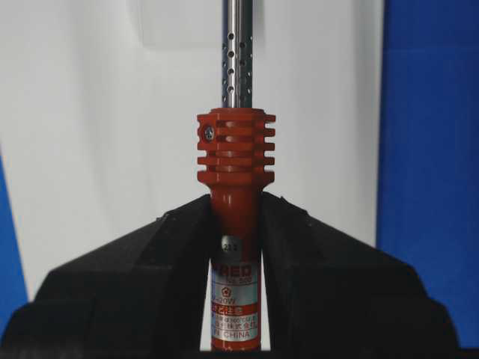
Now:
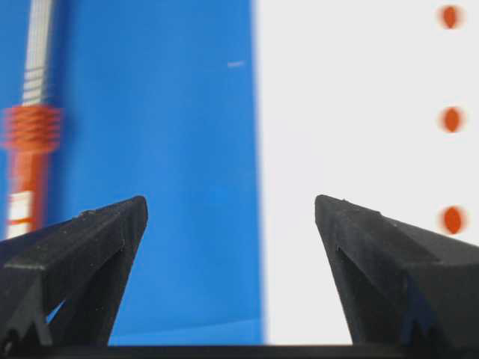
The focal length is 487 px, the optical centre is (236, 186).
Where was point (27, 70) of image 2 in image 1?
out of view
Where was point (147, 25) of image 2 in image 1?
out of view
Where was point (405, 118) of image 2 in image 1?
out of view
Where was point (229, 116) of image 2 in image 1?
out of view
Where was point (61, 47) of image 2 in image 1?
out of view
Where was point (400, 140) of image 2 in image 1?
out of view
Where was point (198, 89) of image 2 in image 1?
out of view
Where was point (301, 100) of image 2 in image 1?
out of view
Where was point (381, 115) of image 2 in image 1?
out of view
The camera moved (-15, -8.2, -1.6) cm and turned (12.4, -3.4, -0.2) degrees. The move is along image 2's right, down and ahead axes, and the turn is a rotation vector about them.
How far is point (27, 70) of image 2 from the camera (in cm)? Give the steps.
In image 1: out of view, so can't triangulate
Depth ≈ 28.8 cm
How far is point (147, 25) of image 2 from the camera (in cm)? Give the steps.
In image 1: out of view, so can't triangulate
Depth ≈ 29.3 cm
